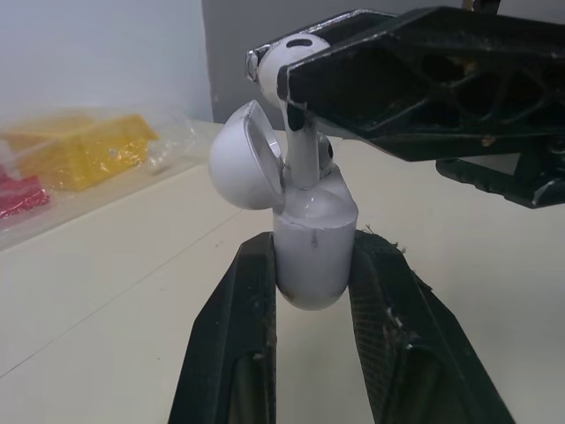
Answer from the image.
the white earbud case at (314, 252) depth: 3.1 inches.
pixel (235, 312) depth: 2.6 inches.
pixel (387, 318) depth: 2.5 inches.
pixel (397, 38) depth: 2.3 inches.
